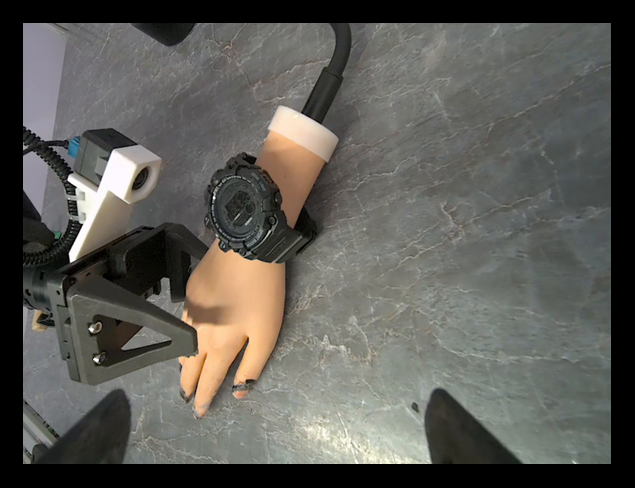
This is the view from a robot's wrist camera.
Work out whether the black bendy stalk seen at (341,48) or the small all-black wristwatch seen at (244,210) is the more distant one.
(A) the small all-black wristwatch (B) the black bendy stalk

B

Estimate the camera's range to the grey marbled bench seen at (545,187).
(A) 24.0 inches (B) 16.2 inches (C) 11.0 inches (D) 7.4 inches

D

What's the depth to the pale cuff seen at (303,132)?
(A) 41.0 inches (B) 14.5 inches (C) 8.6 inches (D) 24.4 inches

C

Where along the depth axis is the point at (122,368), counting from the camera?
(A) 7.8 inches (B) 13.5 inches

A

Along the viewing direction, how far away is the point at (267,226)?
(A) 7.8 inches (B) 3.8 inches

A

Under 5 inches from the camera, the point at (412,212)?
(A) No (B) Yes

A

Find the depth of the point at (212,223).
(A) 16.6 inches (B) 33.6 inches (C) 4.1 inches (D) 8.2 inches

D

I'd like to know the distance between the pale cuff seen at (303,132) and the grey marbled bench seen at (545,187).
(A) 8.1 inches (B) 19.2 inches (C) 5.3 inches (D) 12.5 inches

C

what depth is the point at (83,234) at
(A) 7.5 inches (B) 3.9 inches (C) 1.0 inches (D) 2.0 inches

A

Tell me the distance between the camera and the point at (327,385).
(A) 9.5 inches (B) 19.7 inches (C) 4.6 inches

A

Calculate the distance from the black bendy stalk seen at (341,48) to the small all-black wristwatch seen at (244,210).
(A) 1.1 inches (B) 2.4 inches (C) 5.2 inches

C

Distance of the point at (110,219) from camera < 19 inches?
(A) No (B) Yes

B

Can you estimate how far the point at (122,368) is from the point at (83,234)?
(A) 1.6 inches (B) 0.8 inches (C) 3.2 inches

C

